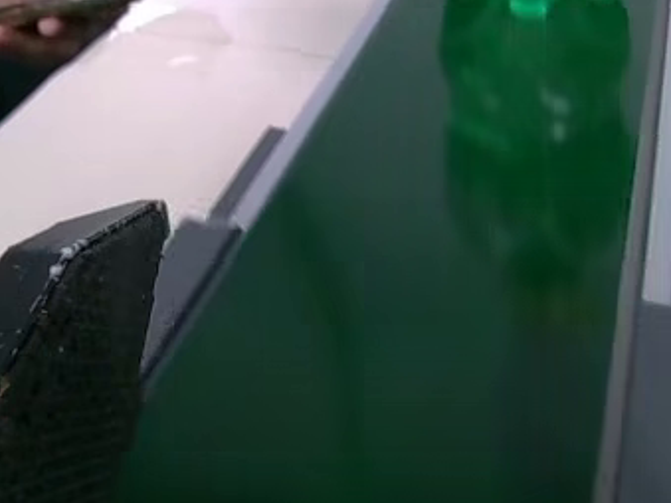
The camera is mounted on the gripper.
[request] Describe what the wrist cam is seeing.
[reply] A blurry close-up of a dark green belt-like surface with a translucent green bottle-like object on it, a pale surface to the left and a black gripper finger at lower left.
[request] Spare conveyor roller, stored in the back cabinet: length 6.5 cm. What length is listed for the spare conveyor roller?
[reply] 6.5 cm
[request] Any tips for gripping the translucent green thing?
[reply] Close gently around its sides, since it looks like thin plastic that could dent or slip.
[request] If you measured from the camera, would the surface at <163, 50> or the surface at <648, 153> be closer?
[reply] the surface at <648, 153>
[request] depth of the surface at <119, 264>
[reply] approximately 0.086 m
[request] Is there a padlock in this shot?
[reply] No, there's no padlock in view.
